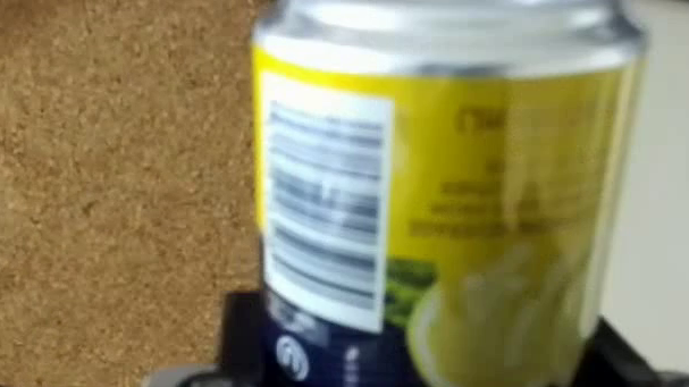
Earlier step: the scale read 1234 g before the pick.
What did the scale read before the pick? 1234 g
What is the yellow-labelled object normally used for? Storing food or drink
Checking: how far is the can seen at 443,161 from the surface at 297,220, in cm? 2.4
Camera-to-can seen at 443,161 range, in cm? 10.9
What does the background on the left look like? It is a speckled brown surface that looks like cork.
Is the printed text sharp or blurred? The printed text is blurred.
